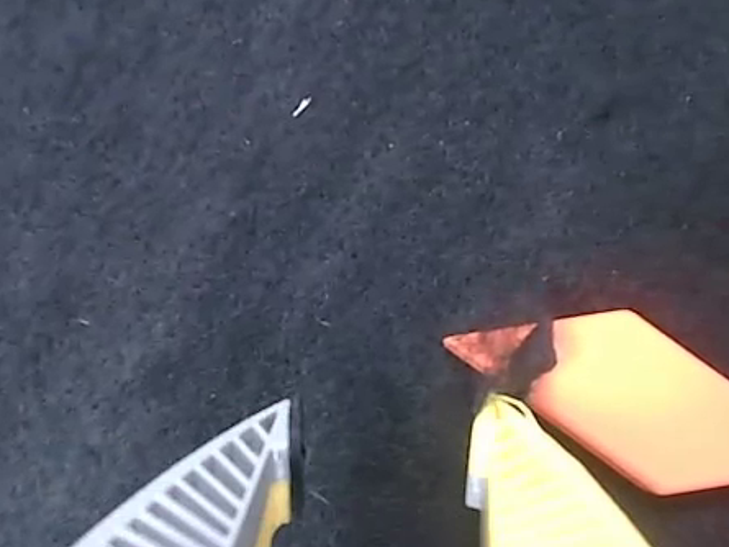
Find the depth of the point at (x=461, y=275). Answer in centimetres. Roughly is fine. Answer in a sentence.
Relative to the camera, the point at (x=461, y=275) sits at a depth of 14 centimetres.
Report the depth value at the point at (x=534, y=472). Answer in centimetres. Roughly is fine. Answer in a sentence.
The depth of the point at (x=534, y=472) is 11 centimetres.
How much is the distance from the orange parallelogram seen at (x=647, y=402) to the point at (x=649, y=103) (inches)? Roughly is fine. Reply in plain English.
Straight-line distance, the orange parallelogram seen at (x=647, y=402) to the point at (x=649, y=103): 2 inches.
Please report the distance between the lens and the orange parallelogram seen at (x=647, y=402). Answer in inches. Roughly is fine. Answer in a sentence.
In this image, the depth of the orange parallelogram seen at (x=647, y=402) is roughly 6 inches.
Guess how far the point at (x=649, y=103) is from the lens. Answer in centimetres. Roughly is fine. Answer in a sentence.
In camera coordinates, the point at (x=649, y=103) has a depth of 15 centimetres.
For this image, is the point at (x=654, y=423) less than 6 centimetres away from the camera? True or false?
False.
